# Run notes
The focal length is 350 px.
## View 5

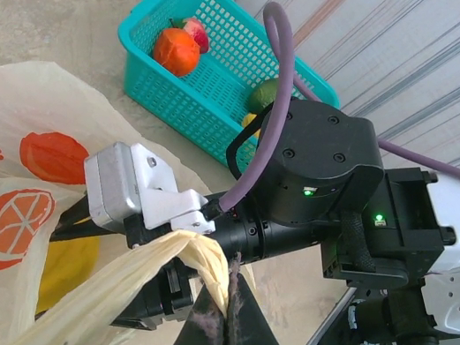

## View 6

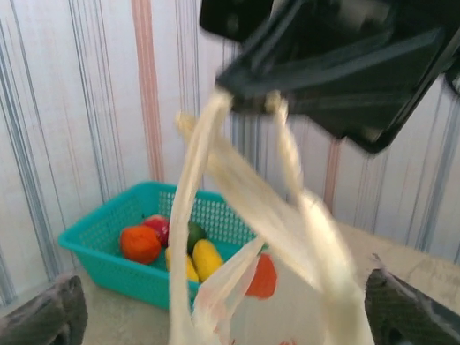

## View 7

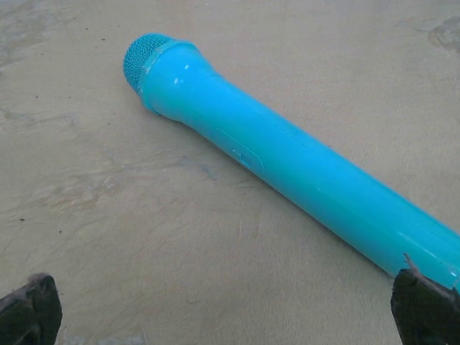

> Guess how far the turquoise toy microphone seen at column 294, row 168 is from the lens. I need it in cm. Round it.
Approximately 17 cm.
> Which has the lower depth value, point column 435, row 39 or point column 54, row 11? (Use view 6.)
Point column 435, row 39 is in front.
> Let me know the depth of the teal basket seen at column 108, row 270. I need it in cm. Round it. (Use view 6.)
It's roughly 54 cm from the lens.
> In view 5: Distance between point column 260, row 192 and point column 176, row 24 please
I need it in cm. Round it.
44 cm or so.
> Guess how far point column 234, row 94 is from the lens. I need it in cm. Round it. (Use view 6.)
Approximately 11 cm.
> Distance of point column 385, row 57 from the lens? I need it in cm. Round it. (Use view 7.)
27 cm from the camera.
